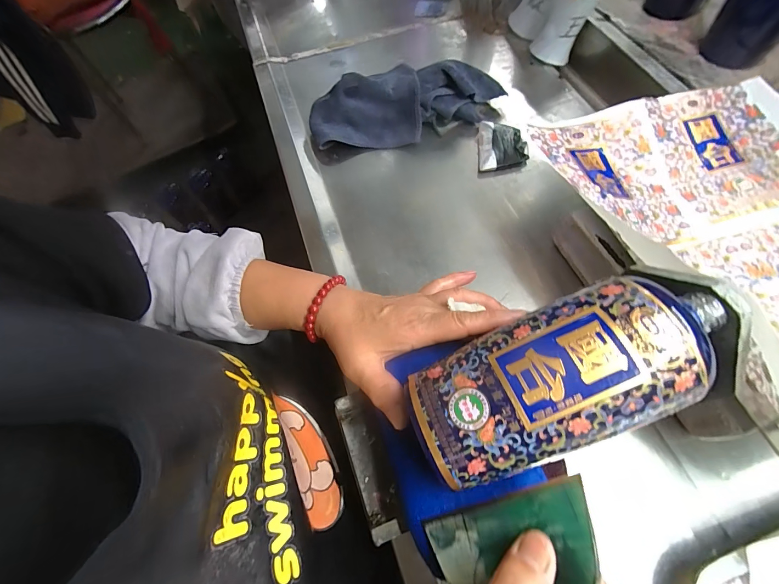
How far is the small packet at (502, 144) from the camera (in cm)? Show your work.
Edge pixels: (477, 147), (528, 147)
Physical size ≈ 6.5 cm
Apparent size = 528 − 477 = 51 px
Focal length ≈ 340 px
Depth = focal length × physical size / apparent size = 340 × 6.5 / 51 = 43.3 cm
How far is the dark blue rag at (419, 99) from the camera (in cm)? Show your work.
Edge pixels: (309, 121), (505, 91)
Physical size ≈ 26.1 cm
Apparent size = √((505 − 309)² + (121 − 91)²) = 198 px
Depth = focal length × physical size / apparent size = 340 × 26.1 / 198 = 44.8 cm
